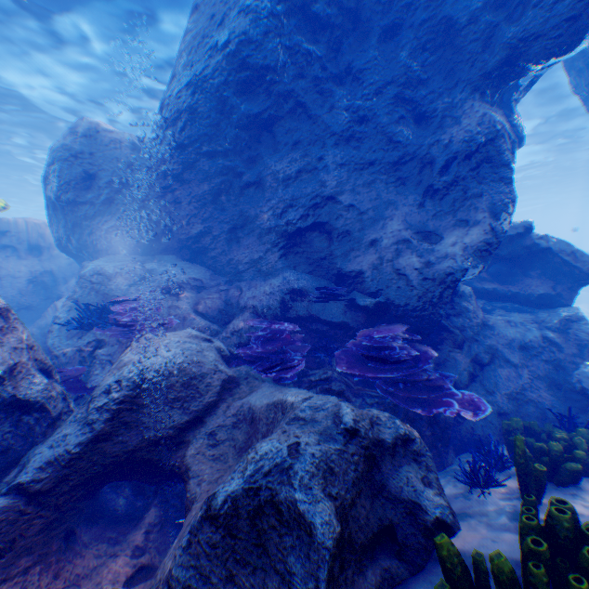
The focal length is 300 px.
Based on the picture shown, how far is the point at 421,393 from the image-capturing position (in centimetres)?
479

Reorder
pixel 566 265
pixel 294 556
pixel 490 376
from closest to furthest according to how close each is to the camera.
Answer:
pixel 294 556, pixel 490 376, pixel 566 265

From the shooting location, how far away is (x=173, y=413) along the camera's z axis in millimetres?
3935

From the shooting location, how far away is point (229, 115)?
686cm

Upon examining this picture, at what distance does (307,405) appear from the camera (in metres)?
3.36

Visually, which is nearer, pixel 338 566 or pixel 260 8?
pixel 338 566

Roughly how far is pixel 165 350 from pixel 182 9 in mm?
11423

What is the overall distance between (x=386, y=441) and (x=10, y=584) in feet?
13.0

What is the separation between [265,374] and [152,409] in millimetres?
1656

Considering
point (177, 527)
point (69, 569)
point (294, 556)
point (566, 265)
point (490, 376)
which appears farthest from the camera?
point (566, 265)

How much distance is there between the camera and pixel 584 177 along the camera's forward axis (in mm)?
32023

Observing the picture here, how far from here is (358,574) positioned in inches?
99.3

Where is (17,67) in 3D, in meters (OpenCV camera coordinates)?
(-11.12, -9.11, 11.89)

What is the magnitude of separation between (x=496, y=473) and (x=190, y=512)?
424 cm

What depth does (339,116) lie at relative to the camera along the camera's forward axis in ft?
22.3

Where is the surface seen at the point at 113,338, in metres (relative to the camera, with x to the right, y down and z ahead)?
(-3.53, 0.86, 5.80)

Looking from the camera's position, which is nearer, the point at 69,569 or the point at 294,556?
the point at 294,556

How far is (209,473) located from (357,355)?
9.67 feet

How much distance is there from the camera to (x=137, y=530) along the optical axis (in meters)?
4.12

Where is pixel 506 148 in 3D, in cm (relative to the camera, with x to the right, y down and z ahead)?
(447, -308, 626)

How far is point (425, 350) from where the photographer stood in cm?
511

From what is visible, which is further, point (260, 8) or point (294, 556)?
point (260, 8)

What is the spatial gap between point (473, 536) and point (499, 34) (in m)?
8.35
